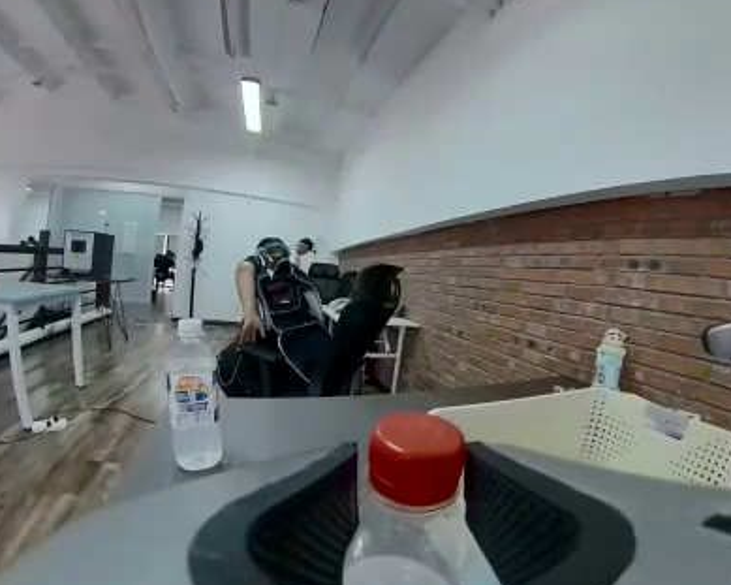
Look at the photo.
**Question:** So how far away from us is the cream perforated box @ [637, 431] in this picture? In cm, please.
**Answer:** 28.3 cm.

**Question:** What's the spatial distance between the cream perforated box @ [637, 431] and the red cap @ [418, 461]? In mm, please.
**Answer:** 466 mm.

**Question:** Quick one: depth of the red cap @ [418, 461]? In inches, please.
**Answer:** 3.2 in.

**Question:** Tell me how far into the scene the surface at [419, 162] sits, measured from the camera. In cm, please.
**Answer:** 199.7 cm.

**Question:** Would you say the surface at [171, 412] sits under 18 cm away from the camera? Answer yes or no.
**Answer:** No.

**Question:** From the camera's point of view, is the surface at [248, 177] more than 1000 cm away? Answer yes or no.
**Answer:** No.

